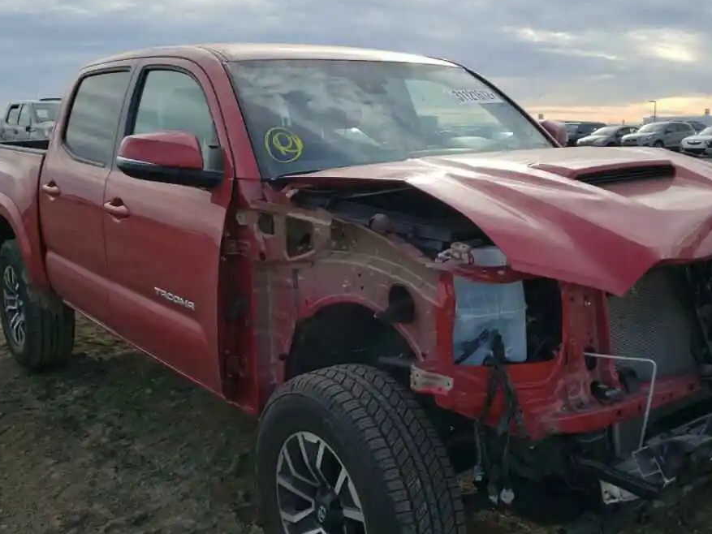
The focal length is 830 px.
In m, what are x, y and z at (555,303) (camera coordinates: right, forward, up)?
(0.63, 2.59, -0.12)

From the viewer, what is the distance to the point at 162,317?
380 cm

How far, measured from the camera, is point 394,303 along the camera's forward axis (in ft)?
8.65

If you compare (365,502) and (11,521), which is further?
(11,521)

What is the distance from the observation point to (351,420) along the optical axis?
254cm

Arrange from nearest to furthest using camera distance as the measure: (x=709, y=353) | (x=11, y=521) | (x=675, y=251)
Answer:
(x=675, y=251)
(x=709, y=353)
(x=11, y=521)

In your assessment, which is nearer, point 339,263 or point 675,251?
point 675,251

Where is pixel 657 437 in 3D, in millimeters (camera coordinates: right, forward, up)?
(943, 2562, -533)

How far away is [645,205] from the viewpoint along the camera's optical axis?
2531mm

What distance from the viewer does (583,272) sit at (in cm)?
221

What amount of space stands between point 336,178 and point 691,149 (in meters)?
33.8

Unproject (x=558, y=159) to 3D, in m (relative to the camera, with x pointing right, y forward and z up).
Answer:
(0.77, 3.12, 0.41)

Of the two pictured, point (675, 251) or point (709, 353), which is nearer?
point (675, 251)

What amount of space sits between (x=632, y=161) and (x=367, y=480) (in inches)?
58.4

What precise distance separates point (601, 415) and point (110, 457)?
2802mm

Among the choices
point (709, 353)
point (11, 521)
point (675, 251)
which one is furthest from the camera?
point (11, 521)

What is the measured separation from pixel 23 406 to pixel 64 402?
0.23m

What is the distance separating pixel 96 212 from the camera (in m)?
4.38

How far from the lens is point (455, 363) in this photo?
2501 mm

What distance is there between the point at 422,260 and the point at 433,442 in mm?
548

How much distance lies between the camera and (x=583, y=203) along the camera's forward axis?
96.2 inches

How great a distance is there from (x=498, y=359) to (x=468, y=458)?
59 cm

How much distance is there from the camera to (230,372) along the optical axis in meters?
3.42
